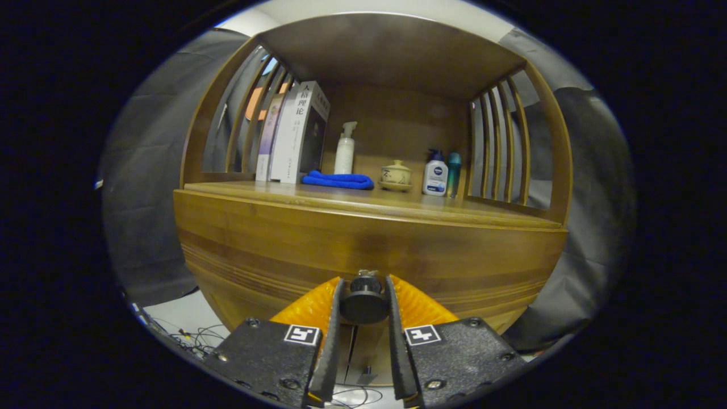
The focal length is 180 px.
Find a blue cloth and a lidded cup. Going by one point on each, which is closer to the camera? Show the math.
Blue cloth: at (337, 180), depth ≈ 34.8 cm
Lidded cup: at (396, 174), depth ≈ 40.8 cm
Comparison: 34.8 < 40.8
Closer: blue cloth
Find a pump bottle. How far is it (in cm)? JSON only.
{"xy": [344, 148], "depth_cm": 43.2}
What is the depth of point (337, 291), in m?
0.12
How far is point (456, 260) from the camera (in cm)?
14.0
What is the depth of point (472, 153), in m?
0.44
